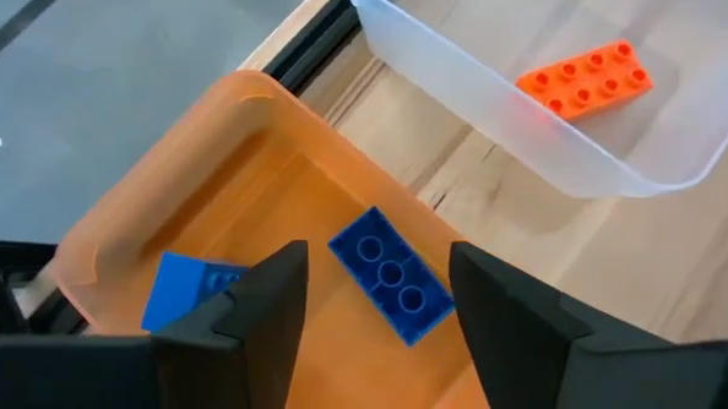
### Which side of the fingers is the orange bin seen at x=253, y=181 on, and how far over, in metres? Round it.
Left by 0.07 m.

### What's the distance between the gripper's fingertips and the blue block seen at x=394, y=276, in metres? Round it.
0.10 m.

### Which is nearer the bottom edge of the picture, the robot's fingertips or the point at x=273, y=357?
The point at x=273, y=357.

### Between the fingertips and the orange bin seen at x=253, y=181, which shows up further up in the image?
The orange bin seen at x=253, y=181.

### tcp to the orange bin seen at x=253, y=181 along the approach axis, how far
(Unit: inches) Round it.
5 in.

